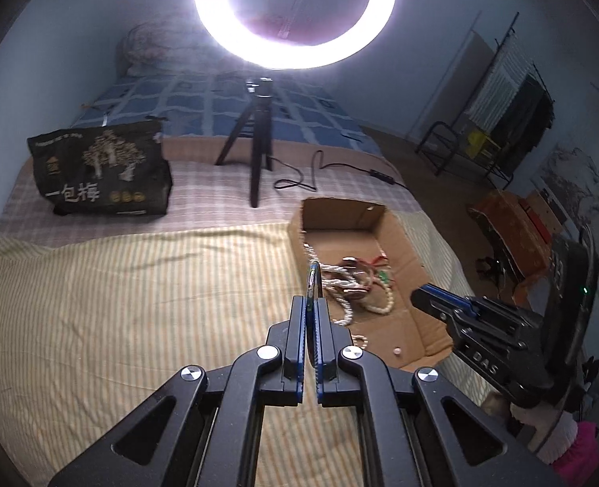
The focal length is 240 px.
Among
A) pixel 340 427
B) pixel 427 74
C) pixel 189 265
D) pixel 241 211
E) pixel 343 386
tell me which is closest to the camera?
pixel 343 386

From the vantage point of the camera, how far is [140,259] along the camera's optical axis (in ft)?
0.879

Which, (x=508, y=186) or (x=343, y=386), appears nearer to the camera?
(x=343, y=386)

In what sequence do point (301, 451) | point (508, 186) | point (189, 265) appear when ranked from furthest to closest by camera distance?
point (508, 186)
point (189, 265)
point (301, 451)

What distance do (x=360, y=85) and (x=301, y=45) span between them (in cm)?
163.1

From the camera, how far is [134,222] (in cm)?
29.9

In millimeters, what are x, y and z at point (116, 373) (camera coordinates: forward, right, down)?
(178, -197, 139)

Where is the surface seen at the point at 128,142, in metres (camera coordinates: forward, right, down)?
(0.227, -0.209, -0.122)

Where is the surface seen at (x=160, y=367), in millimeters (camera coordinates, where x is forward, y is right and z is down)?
(204, -148, 131)

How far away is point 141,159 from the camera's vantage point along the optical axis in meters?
0.249

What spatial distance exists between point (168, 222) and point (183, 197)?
0.056 meters

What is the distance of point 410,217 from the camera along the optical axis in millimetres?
503

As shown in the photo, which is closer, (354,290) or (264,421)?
(264,421)

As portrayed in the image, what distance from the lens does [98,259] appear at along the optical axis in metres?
0.243

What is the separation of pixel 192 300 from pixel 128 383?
0.425 feet

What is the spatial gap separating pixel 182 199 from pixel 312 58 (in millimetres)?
286

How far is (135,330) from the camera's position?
0.715 feet

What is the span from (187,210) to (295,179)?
21.9 cm

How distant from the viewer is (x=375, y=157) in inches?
26.39

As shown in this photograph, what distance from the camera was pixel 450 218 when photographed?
1332 millimetres

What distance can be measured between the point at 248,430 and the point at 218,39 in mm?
343

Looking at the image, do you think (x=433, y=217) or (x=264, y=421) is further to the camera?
(x=433, y=217)

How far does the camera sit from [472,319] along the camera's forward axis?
0.474 feet
